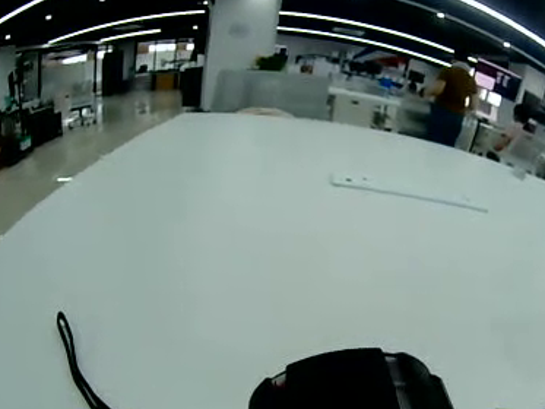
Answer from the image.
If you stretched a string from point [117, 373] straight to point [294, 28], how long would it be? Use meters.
~6.48 m
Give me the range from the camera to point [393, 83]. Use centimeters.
~496 cm
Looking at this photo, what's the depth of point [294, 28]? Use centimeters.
~551 cm
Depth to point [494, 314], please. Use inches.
~9 in
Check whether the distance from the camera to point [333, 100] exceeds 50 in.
Yep
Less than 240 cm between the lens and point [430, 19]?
Nope
